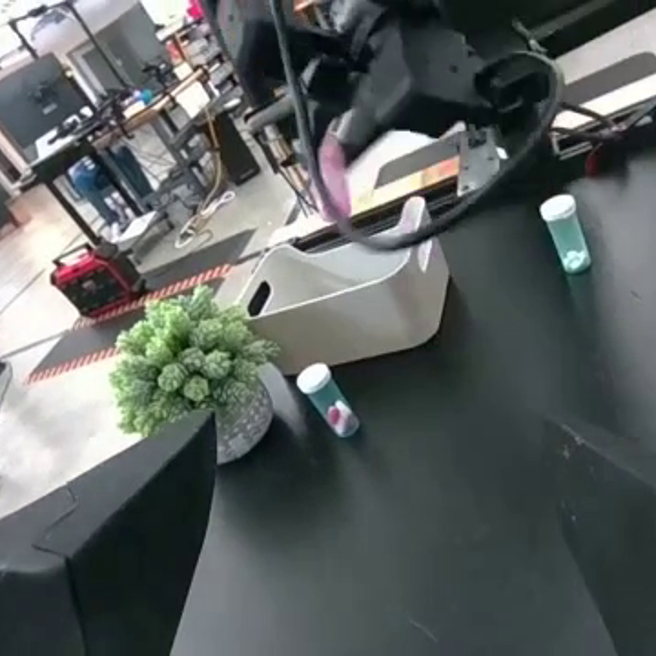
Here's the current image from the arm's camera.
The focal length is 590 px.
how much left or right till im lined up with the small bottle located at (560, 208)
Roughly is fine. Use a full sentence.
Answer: The left/right displacement of the small bottle located at (560, 208) relative to the tool tip is 17cm right.
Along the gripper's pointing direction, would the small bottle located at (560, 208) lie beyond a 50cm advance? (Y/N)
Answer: N
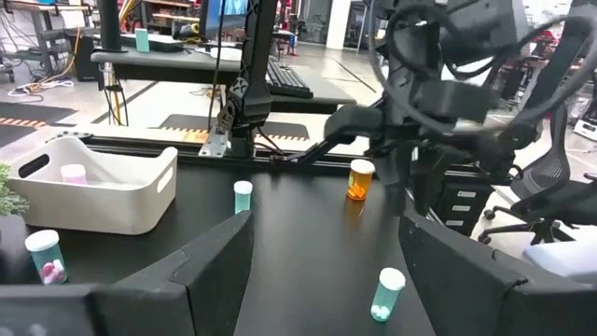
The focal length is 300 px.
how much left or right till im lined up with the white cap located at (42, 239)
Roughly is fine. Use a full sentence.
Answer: The left/right displacement of the white cap located at (42, 239) relative to the tool tip is 28cm left.
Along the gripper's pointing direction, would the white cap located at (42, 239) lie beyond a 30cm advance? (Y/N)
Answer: N
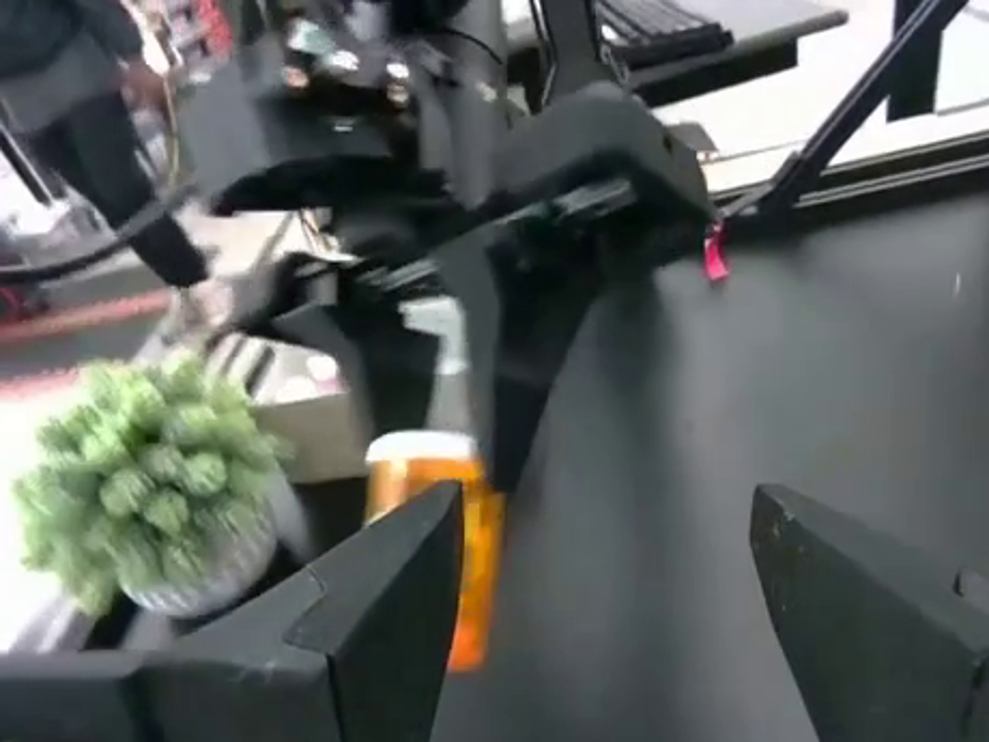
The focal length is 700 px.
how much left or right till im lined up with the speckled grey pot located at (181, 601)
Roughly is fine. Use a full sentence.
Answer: The left/right displacement of the speckled grey pot located at (181, 601) relative to the tool tip is 22cm left.
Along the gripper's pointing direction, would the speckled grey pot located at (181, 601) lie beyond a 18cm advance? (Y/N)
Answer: Y
